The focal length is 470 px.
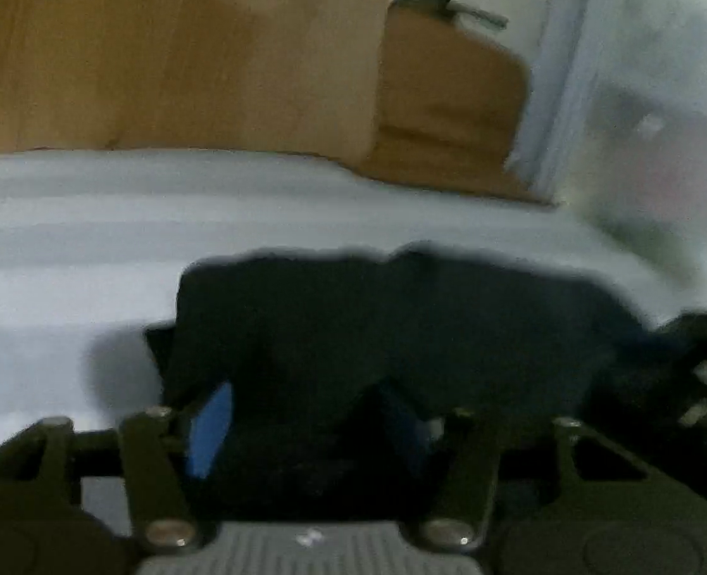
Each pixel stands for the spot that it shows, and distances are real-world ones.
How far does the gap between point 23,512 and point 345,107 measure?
2.145 feet

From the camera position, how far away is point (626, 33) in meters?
0.642

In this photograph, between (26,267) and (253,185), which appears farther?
(253,185)

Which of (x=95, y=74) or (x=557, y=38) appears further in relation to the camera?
(x=557, y=38)

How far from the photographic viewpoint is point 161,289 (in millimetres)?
301

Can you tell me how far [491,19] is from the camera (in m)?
0.693

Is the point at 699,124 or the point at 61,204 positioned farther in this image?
the point at 699,124

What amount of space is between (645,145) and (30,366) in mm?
855

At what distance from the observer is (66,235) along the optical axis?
0.324 m

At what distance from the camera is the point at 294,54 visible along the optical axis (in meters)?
0.572

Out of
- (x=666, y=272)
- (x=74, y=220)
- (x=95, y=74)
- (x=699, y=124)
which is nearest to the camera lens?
(x=74, y=220)

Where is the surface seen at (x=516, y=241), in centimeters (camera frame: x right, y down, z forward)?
(19.3, -5.2, 54.3)

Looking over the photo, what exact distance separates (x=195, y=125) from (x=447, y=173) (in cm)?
36.1

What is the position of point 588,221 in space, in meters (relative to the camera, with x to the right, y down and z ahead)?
(0.432, -0.114, 0.796)

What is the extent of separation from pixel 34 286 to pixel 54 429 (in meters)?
0.235

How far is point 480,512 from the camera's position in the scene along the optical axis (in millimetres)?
66

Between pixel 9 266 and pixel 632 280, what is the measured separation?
66.7cm

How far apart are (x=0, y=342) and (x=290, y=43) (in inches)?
19.93

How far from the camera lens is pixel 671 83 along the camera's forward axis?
0.601 meters

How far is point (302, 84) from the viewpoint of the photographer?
0.599 metres

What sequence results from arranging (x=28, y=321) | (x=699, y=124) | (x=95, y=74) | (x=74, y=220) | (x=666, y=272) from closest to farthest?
1. (x=28, y=321)
2. (x=74, y=220)
3. (x=95, y=74)
4. (x=699, y=124)
5. (x=666, y=272)

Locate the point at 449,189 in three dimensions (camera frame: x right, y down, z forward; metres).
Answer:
(0.131, -0.132, 0.636)

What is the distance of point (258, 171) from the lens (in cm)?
53.7
